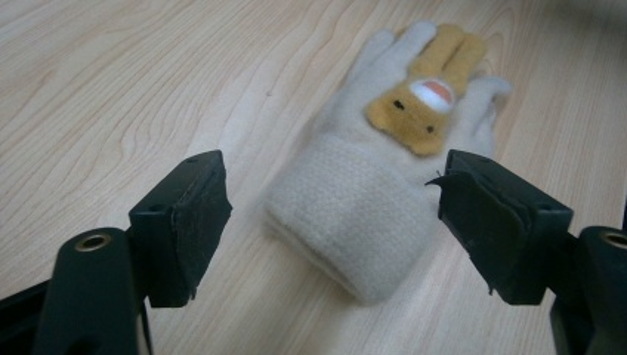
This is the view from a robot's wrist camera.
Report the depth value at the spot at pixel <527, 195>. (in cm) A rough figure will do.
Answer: 7 cm
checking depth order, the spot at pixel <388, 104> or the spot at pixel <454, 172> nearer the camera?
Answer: the spot at pixel <454, 172>
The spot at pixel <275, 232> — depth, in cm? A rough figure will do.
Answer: 17 cm
